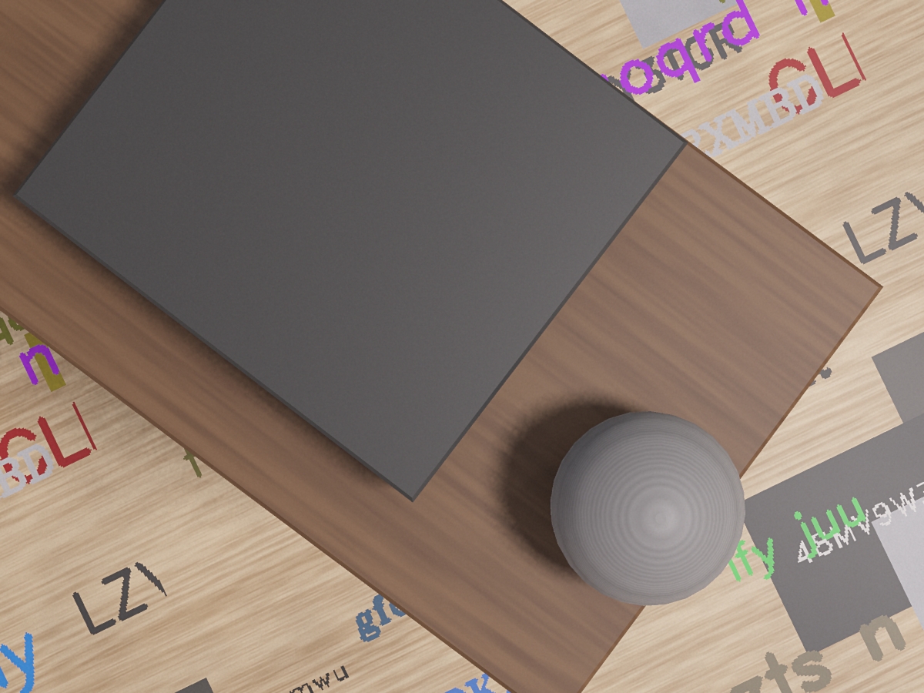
**Let me know the depth of the box at x=355, y=200. Use a full sentence.**
In this image, the depth of the box at x=355, y=200 is roughly 11.4 inches.

**What's the range from the camera to the ball at x=647, y=508? Use a full sentence.**
The camera depth at the ball at x=647, y=508 is 10.9 inches.

**Who's closer to the camera, the point at x=739, y=140 or the point at x=552, y=544? Use a full sentence.**
Measured from the camera, the closer of the point at x=739, y=140 and the point at x=552, y=544 is the point at x=552, y=544.

**the point at x=481, y=85 further than 8 inches from cam
Write 1 for yes and 0 for no.**
1

**From where the camera stands, is the point at x=122, y=603 or the point at x=664, y=487 closer? Use a full sentence.**
Looking at the point at x=122, y=603 and the point at x=664, y=487, the camera sits closer to the point at x=664, y=487.

**distance the box at x=355, y=200 and the ball at x=647, y=508
Use a full sentence.**
The direct distance between the box at x=355, y=200 and the ball at x=647, y=508 works out to 3.3 inches.

**What depth would a depth sensor at the camera report for the point at x=547, y=126? Use a full sentence.**
The distance from the camera to the point at x=547, y=126 is 11.5 inches.

